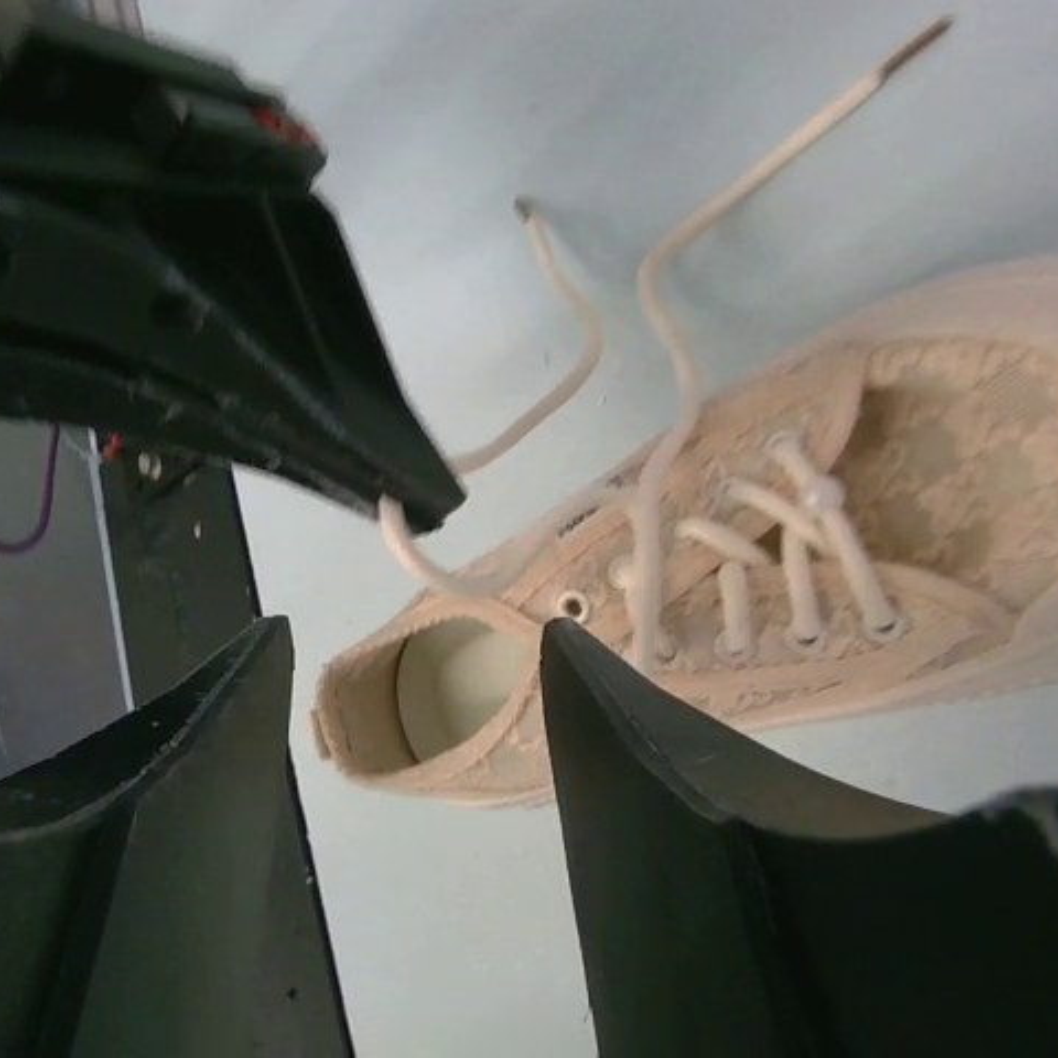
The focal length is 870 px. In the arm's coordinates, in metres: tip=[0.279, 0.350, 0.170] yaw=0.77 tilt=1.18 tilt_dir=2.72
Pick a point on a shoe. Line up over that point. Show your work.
Shoe: at (889, 508)
Going straight down, the gripper lands at: (630, 638)
Gap right in the image ≈ 0.051 m
Gap up in the image ≈ 0.030 m
Image right, in the arm's axes = (cos(yaw), sin(yaw)) = (cos(0.77), sin(0.77)) = (0.718, 0.696)
Image up, in the arm's axes = (-sin(yaw), cos(yaw)) = (-0.696, 0.718)
Move = gap right × image right + gap up × image up = 0.051 × (0.718, 0.696) + 0.030 × (-0.696, 0.718) = (0.016, 0.057) m
Target = tip + move = (0.279, 0.350) + (0.016, 0.057) = (0.295, 0.407) m
Length of the move = √(0.016² + 0.057²) = 0.059 m
Lined up before moving (within 0.02 m)? 0.059 ≥ 0.02, so no
